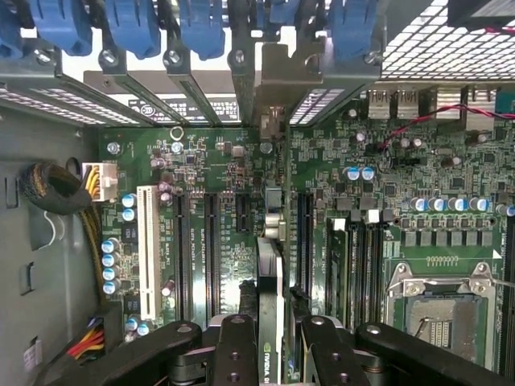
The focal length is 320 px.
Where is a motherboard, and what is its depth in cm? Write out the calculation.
Position in the image: (389, 235)
Edge pixels: (103, 226), (506, 245)
Span in pixels = √((506 − 103)² + (245 − 226)²) = 403 px
Actual span ≈ 27.2 cm
Depth = focal length × actual span / span in pixels = 320 × 27.2 / 403 = 21.6 cm
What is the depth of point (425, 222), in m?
0.212
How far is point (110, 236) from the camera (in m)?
0.208
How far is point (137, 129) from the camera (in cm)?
20.6
